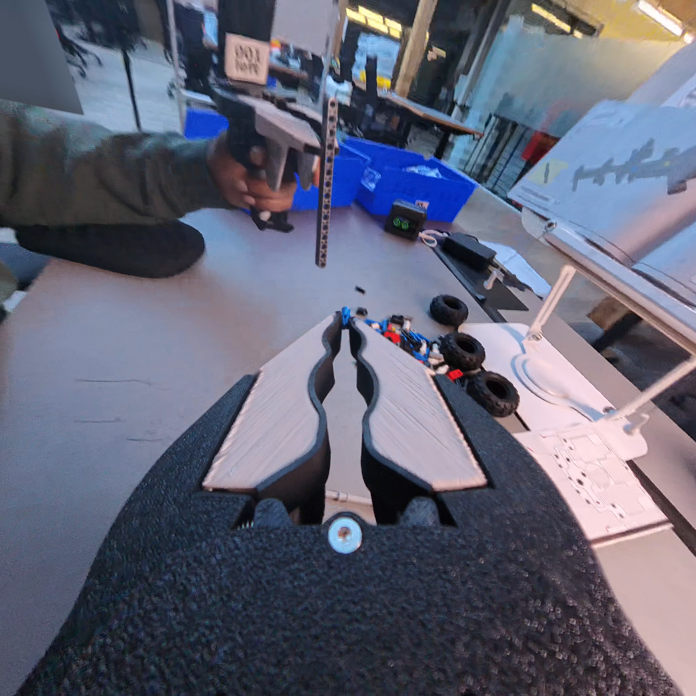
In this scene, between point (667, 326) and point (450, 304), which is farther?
point (450, 304)

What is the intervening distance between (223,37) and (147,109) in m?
4.089

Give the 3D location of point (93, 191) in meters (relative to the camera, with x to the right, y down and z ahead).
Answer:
(-0.274, -0.168, 0.315)

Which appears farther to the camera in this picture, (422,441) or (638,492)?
(638,492)

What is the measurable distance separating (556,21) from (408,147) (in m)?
2.529

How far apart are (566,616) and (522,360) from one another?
414 millimetres

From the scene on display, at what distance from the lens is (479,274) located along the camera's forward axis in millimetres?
595

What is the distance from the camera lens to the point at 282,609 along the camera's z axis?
0.043 m

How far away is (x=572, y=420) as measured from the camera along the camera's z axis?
34.8cm

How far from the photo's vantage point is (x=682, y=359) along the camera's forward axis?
2214mm

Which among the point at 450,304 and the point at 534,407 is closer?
the point at 534,407

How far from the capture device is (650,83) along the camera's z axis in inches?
11.91

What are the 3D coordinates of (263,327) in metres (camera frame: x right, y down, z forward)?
(-0.095, -0.023, 0.330)

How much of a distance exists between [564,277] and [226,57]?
1.375 ft

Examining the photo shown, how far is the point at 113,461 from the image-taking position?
0.201 meters

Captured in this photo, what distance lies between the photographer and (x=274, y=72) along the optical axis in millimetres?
2369

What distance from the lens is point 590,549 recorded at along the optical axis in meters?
0.054
